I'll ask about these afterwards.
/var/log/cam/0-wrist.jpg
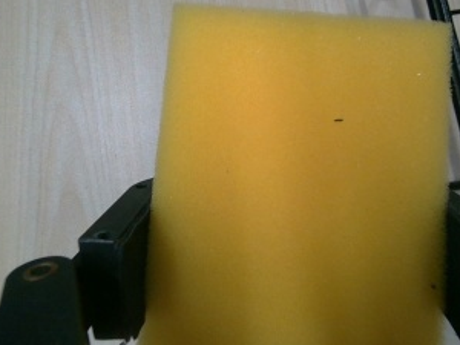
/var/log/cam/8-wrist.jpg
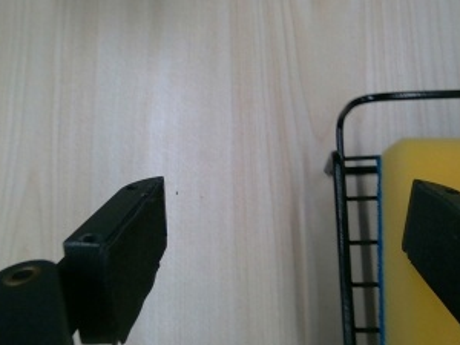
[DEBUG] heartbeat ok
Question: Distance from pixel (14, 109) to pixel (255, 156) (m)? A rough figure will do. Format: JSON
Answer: {"result_m": 0.15}

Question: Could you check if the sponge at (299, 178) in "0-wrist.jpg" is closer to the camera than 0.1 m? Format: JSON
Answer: {"result": true}

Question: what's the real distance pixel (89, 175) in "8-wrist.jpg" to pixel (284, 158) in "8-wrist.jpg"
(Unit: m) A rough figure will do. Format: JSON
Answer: {"result_m": 0.11}

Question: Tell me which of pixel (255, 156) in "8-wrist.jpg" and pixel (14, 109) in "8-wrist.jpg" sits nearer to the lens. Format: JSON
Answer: {"result": "pixel (255, 156) in \"8-wrist.jpg\""}

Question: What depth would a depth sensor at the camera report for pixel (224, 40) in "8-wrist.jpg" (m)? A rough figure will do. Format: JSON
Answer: {"result_m": 0.19}

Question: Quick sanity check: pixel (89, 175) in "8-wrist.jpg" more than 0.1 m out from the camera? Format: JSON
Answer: {"result": true}

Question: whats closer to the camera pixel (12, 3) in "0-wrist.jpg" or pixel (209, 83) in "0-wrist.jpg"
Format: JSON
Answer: {"result": "pixel (209, 83) in \"0-wrist.jpg\""}

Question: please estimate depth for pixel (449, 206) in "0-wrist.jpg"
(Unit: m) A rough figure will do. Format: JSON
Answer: {"result_m": 0.08}

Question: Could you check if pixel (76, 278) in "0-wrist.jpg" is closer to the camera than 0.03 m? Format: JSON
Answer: {"result": false}

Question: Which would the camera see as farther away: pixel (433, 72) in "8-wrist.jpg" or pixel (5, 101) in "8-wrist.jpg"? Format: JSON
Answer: {"result": "pixel (5, 101) in \"8-wrist.jpg\""}

